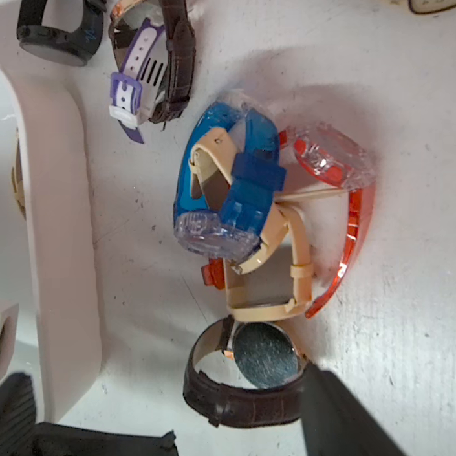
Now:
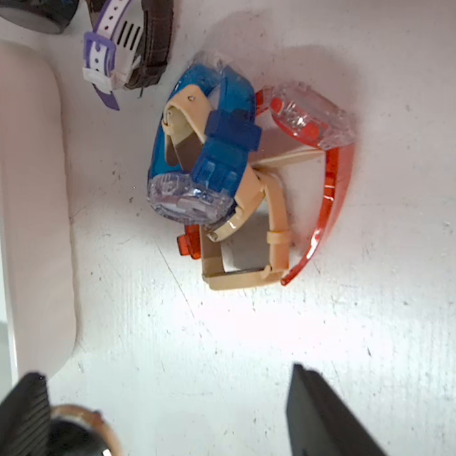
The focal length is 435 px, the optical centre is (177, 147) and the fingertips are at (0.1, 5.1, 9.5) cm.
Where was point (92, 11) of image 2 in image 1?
[116, 48]
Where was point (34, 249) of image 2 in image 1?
[60, 277]
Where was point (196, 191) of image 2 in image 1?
[224, 230]
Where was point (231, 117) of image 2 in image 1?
[256, 158]
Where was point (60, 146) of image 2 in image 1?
[84, 175]
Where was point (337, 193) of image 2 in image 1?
[360, 231]
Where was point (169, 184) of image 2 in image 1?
[198, 223]
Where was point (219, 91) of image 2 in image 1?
[244, 133]
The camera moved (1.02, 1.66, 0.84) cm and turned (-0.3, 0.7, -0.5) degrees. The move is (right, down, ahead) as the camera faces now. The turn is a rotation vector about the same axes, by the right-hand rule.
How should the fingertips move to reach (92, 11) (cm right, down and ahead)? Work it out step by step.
Same point in image 1: (116, 48)
Lens distortion: small
Without the rotation = (116, 48) rotated by (0.3, -0.7, 0.5) degrees = (111, 45)
Shift in y = 45 − 11 = 34 px
Pixels from centre = 45 − 147 = -102 px
Depth = (focal length × move down − pixels from centre × move ahead) ÷ shift = (435 × 1.66 − (-102) × 0.84) ÷ 34 = (722.1 − (-85.68)) ÷ 34 = 807.78 ÷ 34 = 23.8 cm
Right of the camera ≈ -4.6 cm
Down from the camera ≈ -6.9 cm
Offset = (right, down, depth) − fingertips = (-4.6, -6.9, 23.8) − (0.1, 5.1, 9.5) = (-4.7, -12.0, 14.3) cm
Would closing now pinch that exact spot? no
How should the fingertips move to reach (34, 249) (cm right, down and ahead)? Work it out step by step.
Same point in image 1: (60, 277)
Lens distortion: small, but non-square pixels can throw off triangulation
Depth ≈ 26.8 cm
Right of the camera ≈ -8.8 cm
Down from the camera ≈ 5.9 cm
Offset = (right, down, depth) − fingertips = (-8.8, 5.9, 26.8) − (0.1, 5.1, 9.5) = (-8.9, 0.8, 17.3) cm
Would closing now pinch that exact spot? no
